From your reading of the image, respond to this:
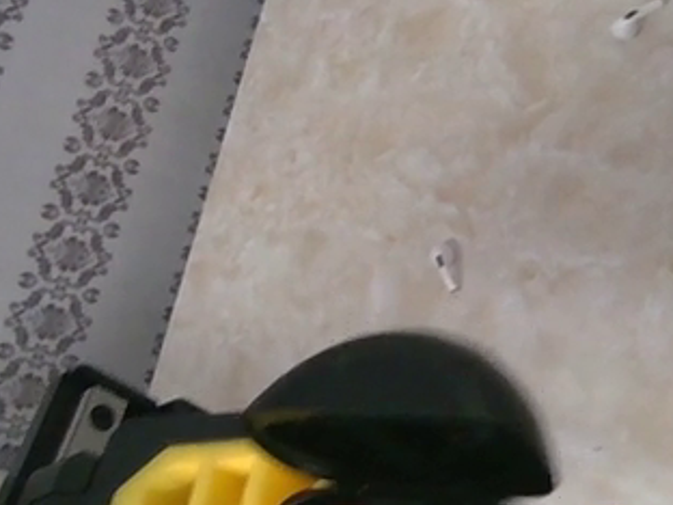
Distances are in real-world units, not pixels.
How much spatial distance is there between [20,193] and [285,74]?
238mm

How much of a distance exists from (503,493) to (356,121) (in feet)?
1.798

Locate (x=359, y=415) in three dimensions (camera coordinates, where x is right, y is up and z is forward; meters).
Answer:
(0.003, -0.021, 0.109)

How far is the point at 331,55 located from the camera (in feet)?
2.263

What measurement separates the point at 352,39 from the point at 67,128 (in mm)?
262

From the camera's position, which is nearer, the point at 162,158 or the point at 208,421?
the point at 208,421

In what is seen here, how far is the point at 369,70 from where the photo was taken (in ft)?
2.127

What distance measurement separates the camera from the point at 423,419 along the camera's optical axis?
0.341 feet

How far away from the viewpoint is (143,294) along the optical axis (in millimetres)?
819

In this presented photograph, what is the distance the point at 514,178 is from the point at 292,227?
212mm

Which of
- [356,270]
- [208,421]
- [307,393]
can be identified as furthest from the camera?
[356,270]

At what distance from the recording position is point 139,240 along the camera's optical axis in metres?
0.811

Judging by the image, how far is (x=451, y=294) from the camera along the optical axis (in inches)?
20.72

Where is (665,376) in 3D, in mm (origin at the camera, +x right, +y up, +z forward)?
(163, -62, 405)

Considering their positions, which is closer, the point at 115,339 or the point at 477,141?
the point at 477,141

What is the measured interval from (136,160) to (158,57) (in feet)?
0.320

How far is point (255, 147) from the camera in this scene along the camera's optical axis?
73.7 cm

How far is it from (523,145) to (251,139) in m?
0.298

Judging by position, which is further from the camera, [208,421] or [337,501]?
[208,421]

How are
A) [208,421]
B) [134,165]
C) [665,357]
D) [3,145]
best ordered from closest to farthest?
[208,421], [665,357], [3,145], [134,165]

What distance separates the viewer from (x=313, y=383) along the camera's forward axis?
11.6 centimetres

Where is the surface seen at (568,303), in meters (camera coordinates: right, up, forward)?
(0.128, -0.028, 0.459)

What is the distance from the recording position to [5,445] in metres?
0.753
